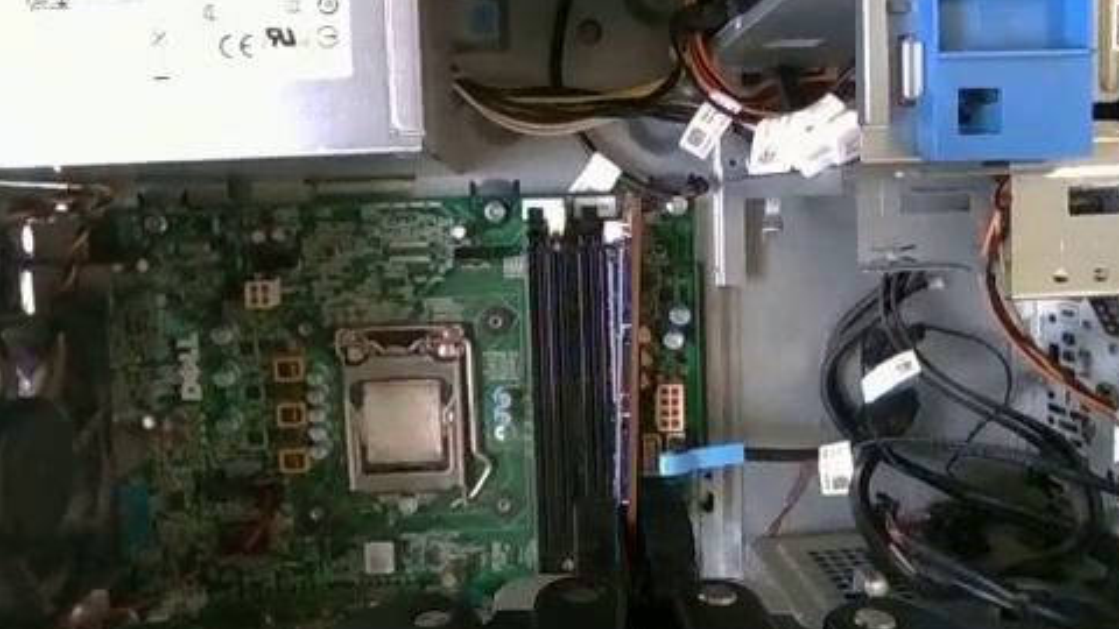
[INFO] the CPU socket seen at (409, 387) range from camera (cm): 36
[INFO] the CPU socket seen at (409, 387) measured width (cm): 5
